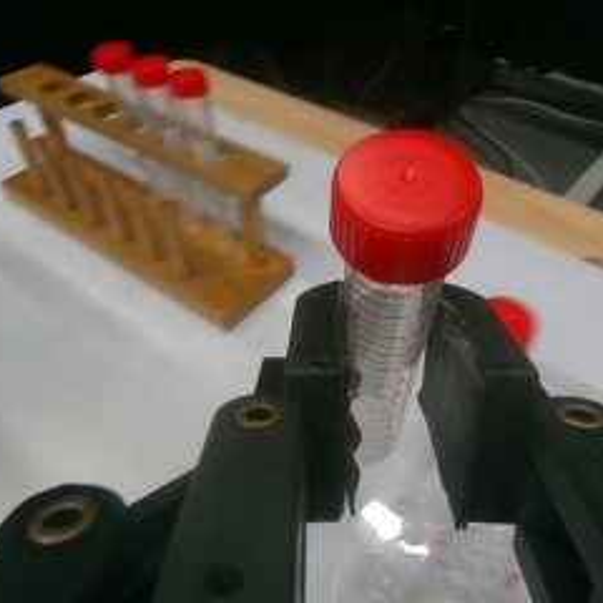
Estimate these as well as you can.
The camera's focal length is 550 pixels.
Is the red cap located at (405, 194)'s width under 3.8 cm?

yes

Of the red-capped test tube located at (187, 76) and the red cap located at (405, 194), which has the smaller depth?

the red cap

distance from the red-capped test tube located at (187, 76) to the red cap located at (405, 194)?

265 mm

